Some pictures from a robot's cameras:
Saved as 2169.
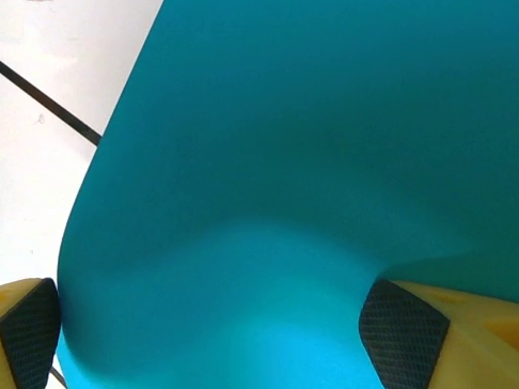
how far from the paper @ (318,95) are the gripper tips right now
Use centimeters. 4.9
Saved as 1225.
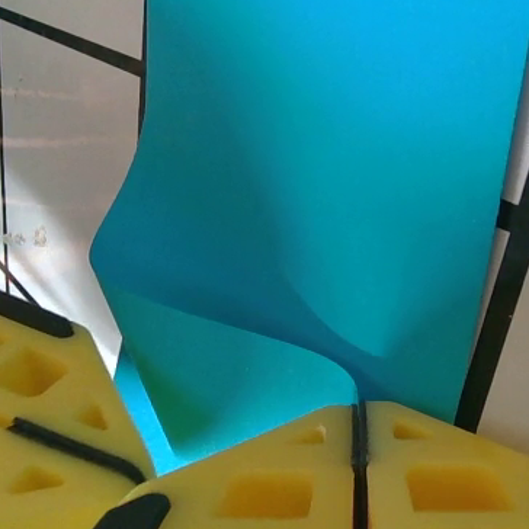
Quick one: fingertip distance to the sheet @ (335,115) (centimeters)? 5.2
